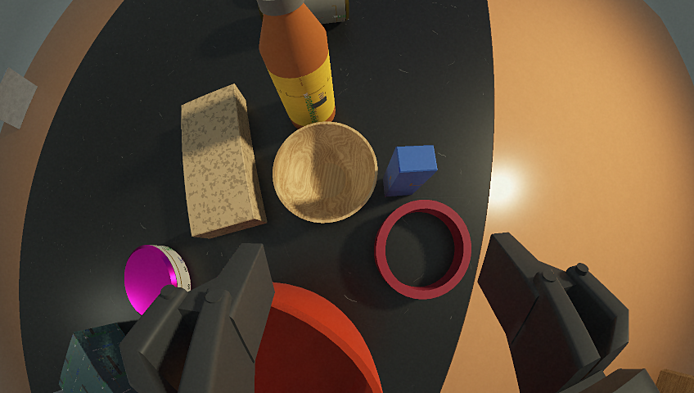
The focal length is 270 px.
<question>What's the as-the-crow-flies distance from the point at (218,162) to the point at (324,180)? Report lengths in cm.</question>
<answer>10.9 cm</answer>
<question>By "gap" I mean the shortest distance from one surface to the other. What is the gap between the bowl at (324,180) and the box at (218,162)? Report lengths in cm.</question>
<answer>2.4 cm</answer>
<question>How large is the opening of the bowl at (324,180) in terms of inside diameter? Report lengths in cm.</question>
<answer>9.0 cm</answer>
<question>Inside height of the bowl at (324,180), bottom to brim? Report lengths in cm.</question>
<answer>3.7 cm</answer>
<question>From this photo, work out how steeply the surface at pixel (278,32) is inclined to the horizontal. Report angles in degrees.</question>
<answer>69°</answer>
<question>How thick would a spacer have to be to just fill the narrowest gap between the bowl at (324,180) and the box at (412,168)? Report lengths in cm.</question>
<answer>0.9 cm</answer>
